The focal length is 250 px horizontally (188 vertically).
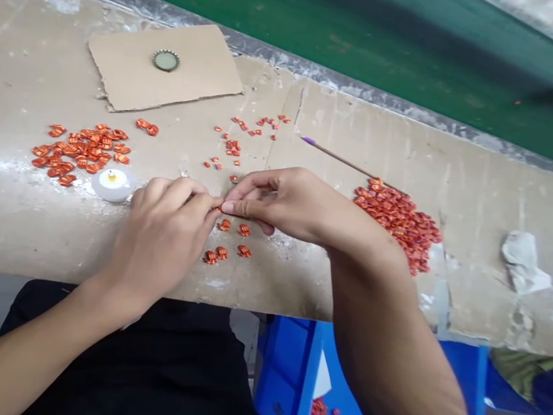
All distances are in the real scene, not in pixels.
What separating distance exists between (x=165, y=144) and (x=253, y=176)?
0.108 m

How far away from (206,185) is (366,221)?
0.506ft

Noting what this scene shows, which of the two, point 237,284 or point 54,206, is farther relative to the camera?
point 237,284

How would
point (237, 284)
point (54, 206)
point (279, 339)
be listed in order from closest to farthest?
1. point (54, 206)
2. point (237, 284)
3. point (279, 339)

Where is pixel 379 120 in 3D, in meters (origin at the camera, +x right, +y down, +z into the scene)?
(0.143, -0.174, 0.434)

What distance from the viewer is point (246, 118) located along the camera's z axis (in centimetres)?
30.7

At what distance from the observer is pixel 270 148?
1.067 feet

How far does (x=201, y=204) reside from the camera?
221mm

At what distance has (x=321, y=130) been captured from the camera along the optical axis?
0.373 m

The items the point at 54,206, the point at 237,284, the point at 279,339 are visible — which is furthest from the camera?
the point at 279,339

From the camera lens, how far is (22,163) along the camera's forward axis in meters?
0.167

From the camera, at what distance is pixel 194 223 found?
203mm

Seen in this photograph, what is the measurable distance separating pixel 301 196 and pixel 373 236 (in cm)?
6.3

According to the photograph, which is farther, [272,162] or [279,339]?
[279,339]

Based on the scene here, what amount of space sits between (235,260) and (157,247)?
124 mm

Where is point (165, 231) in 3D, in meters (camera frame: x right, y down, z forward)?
(-0.085, 0.027, 0.188)

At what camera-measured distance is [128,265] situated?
18.3 cm

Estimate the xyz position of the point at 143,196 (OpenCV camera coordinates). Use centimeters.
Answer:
(-12.2, -1.1, 21.2)

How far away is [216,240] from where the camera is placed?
11.19 inches

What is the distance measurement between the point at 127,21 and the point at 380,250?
1.303ft

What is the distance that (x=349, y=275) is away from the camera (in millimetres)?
252

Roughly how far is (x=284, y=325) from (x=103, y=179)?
546mm
